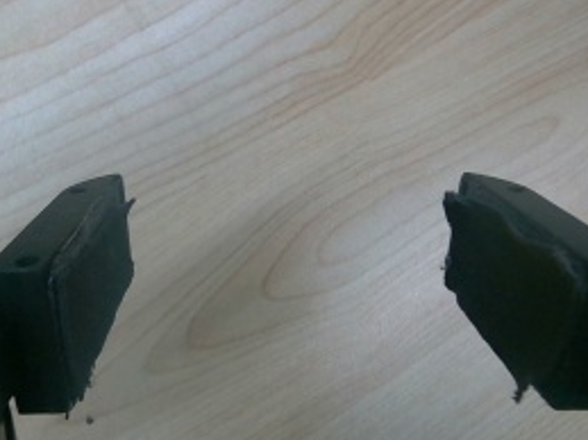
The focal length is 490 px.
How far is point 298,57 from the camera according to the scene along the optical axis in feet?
0.573

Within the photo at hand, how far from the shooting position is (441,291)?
0.173 meters

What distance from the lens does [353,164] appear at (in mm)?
173

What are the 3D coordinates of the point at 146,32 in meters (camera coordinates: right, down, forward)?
(-0.051, -0.065, 0.167)

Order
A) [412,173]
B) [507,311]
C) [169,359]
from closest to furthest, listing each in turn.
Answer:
[507,311], [169,359], [412,173]

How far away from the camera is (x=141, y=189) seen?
0.160 m

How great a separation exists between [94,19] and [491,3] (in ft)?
0.477

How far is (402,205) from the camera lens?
175 mm

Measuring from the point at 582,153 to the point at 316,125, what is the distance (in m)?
0.100

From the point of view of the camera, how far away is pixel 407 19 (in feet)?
0.602

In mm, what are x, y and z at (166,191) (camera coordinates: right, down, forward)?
(-42, -9, 162)

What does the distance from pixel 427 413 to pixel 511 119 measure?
0.109 meters

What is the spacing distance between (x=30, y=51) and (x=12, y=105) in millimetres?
20

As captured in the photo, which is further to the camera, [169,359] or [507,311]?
[169,359]

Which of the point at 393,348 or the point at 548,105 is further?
the point at 548,105

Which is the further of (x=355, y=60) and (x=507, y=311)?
(x=355, y=60)

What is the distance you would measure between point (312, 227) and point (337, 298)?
0.99 inches

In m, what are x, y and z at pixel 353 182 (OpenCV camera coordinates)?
(0.020, -0.013, 0.173)

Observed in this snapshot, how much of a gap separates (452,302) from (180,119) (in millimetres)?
112

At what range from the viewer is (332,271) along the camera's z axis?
16.8 centimetres

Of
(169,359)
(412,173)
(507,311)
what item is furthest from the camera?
(412,173)

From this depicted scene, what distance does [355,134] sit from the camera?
0.175 meters

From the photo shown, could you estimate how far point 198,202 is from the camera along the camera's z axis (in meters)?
0.163
